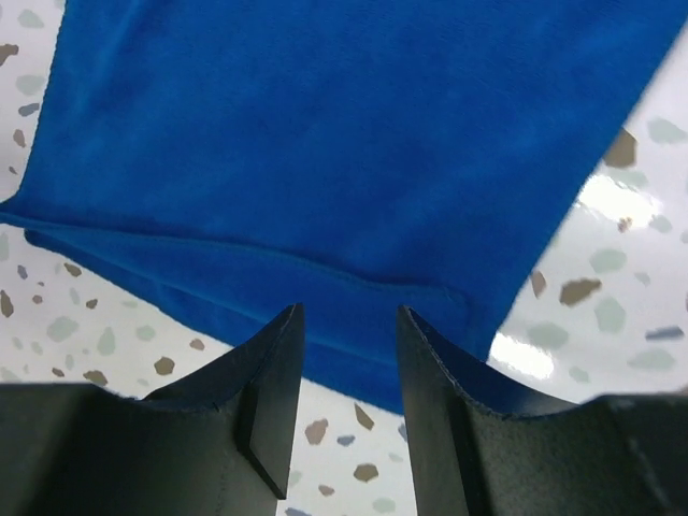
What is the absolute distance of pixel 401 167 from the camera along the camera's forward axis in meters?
0.21

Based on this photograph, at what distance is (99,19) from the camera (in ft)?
0.76

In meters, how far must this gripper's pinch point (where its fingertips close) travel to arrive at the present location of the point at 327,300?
0.09

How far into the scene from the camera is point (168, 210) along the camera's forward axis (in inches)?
9.61

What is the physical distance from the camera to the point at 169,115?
23.3 centimetres

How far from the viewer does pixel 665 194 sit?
19.4cm

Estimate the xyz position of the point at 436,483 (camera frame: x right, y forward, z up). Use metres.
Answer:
(0.016, 0.081, -0.042)

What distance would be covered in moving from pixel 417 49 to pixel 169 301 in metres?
0.20

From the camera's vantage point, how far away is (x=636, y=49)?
181 mm

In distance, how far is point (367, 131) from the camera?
8.34 inches

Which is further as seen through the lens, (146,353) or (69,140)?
(146,353)

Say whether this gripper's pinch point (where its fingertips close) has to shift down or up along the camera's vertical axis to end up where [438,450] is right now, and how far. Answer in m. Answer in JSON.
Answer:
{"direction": "down", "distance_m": 0.017}

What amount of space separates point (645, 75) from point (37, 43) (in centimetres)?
32.4

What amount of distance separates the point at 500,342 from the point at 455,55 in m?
0.15

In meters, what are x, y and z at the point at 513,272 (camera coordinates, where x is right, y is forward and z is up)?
(0.081, 0.213, -0.004)

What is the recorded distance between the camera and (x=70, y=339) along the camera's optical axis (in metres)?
0.29

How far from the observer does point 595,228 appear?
8.01 inches

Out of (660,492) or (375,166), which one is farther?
(375,166)

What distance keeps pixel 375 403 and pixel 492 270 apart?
4.02 inches

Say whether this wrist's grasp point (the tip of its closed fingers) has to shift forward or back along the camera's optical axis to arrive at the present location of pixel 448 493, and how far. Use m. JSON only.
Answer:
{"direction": "back", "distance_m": 0.078}

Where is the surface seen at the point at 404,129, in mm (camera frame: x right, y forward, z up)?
(26, 208, 66)

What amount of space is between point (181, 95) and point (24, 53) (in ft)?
0.36

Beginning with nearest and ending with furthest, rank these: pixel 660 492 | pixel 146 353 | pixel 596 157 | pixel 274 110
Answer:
pixel 660 492 < pixel 596 157 < pixel 274 110 < pixel 146 353

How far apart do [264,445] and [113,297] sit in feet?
0.77

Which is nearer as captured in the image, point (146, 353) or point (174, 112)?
point (174, 112)

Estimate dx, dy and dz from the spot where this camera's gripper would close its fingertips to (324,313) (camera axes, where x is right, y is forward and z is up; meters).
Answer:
(-0.014, 0.087, -0.009)

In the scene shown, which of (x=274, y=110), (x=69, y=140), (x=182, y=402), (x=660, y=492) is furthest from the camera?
(x=69, y=140)
